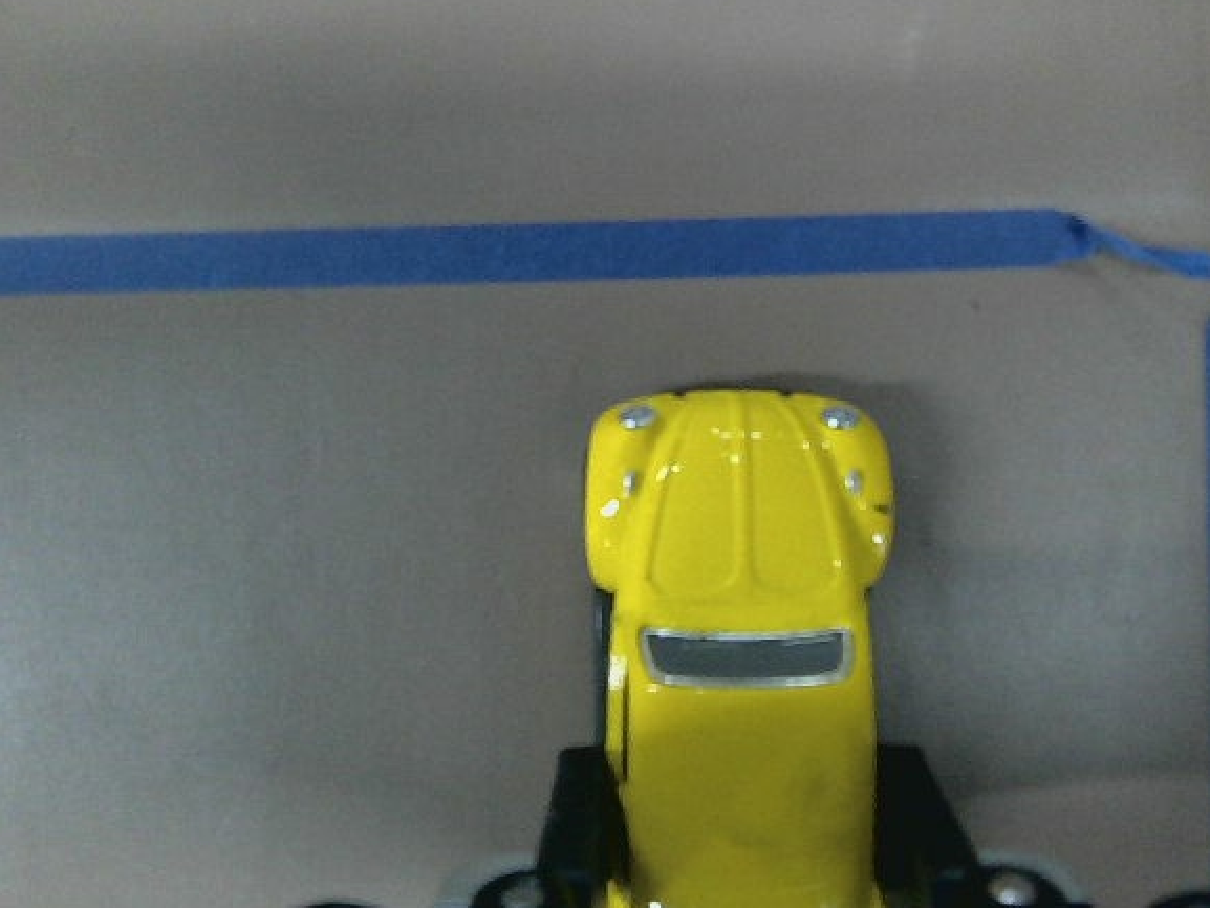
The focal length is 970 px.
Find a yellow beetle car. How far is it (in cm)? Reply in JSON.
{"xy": [737, 504], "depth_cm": 14.2}
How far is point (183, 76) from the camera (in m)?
0.17
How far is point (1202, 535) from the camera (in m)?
0.17
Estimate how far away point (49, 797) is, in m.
0.17
